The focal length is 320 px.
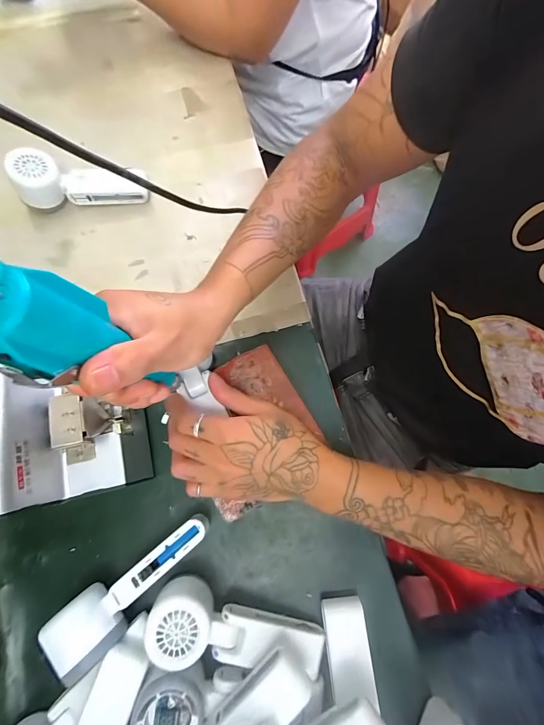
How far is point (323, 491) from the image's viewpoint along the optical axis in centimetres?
28.6

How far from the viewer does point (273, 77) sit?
619 mm

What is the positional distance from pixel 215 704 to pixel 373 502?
0.227 m

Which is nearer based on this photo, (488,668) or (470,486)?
(470,486)

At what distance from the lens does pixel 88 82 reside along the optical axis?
51.1 cm

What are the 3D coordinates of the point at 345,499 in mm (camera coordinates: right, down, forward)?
(65, 121, 285)

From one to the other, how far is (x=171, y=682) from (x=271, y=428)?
0.233 metres

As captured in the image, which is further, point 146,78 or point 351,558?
point 146,78

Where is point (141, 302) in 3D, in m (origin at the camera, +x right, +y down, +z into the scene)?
(-0.087, -0.040, 0.217)

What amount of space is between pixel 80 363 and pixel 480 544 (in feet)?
1.119

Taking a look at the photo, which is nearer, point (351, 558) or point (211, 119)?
point (351, 558)

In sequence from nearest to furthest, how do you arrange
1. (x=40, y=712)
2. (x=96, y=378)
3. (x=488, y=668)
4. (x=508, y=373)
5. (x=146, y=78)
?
(x=96, y=378)
(x=508, y=373)
(x=40, y=712)
(x=488, y=668)
(x=146, y=78)

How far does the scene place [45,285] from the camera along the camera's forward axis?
0.144 m

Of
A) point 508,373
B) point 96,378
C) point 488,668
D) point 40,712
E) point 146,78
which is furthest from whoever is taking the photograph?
point 146,78

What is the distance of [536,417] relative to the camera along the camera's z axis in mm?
258

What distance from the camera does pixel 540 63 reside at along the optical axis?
0.808 feet

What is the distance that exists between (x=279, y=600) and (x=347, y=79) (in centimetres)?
88.9

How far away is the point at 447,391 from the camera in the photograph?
0.440 metres

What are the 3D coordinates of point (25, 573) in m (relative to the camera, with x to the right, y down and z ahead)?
(-0.260, 0.223, 0.340)

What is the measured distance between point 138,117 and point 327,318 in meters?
0.433

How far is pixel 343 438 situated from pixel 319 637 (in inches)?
7.56

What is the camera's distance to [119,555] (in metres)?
0.344

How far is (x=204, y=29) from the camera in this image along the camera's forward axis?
48.7 cm
